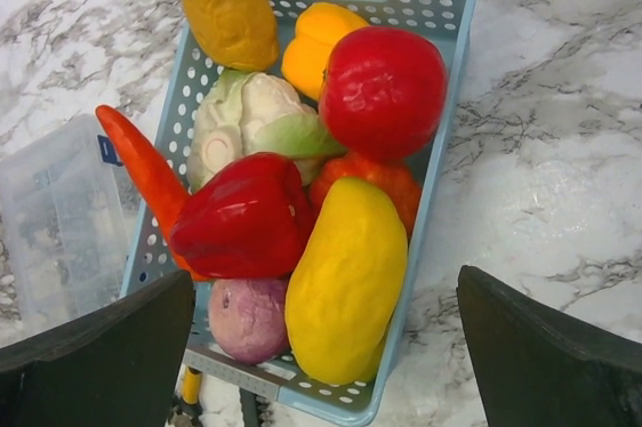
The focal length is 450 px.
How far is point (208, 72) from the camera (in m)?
0.365
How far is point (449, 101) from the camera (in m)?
0.272
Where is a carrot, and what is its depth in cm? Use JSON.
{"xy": [160, 187], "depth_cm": 31.3}
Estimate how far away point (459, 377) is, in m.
0.334
